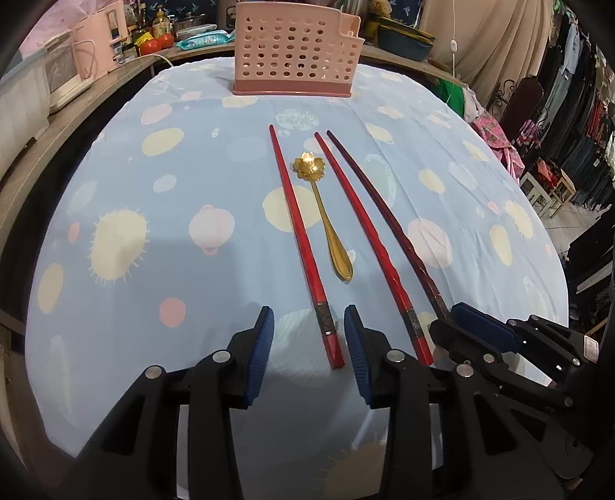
[request] What depth does the camera see pixel (351, 314) at? (Unit: mm) No need to be exact. Number only.
[reply] 112
[request] What depth does the camera see pixel (273, 446) at? (Unit: mm) No need to be exact. Number only.
[reply] 94
[request] What depth does the camera see pixel (254, 116) at? (Unit: mm) No need to be exact. Number only.
[reply] 244
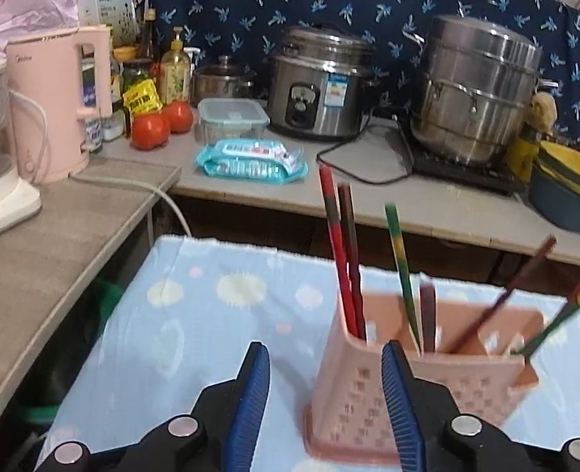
[request] What depth does the camera see pixel (550, 38) at? (Unit: mm) No need to be exact. Number only.
[reply] 896
[request] What depth does the camera see pixel (167, 139) at? (Unit: mm) No need to be exact. Number only.
[reply] 803
[request] What depth does the camera see pixel (412, 177) at? (Unit: mm) No need to be exact. Number only.
[reply] 830
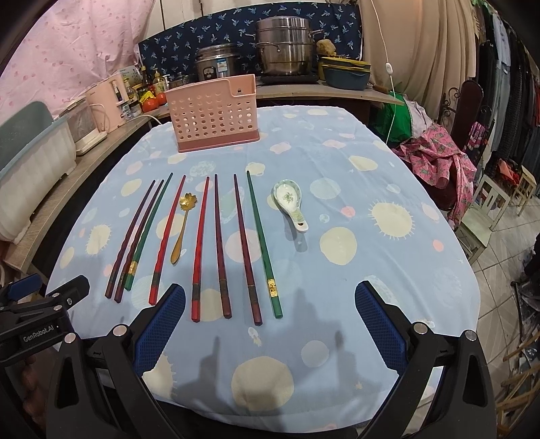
[request] What depth does the camera see pixel (300, 292) at? (Unit: mm) No need to be exact. Number only.
[reply] 195
[request] What depth does the camera see pixel (248, 129) at? (Unit: mm) No need to be exact. Number only.
[reply] 407
[request] What depth does the camera see pixel (343, 101) at? (Unit: mm) No need to be exact. Number only.
[reply] 771
